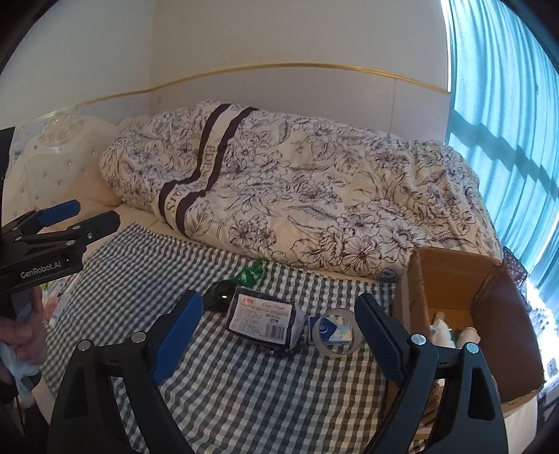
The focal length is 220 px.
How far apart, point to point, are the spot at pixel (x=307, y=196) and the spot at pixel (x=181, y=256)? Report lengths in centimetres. ~36.6 centimetres
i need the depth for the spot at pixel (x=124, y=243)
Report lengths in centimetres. ~53.7 centimetres
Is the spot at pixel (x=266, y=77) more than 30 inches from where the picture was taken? yes
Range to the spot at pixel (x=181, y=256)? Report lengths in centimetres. ~51.7 centimetres
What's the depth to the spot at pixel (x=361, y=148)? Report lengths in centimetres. ~61.8 centimetres
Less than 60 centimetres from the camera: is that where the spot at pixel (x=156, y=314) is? yes
